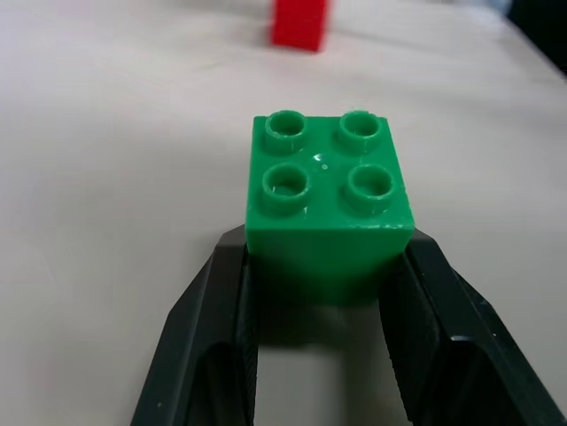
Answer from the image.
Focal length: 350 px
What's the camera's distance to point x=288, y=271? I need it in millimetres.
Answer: About 80 mm
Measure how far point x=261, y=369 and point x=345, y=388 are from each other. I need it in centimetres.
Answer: About 1.9 cm
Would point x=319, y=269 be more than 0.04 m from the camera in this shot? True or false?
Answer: True
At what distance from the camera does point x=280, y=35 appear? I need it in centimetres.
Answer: About 20.0 cm
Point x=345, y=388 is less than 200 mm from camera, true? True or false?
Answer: True
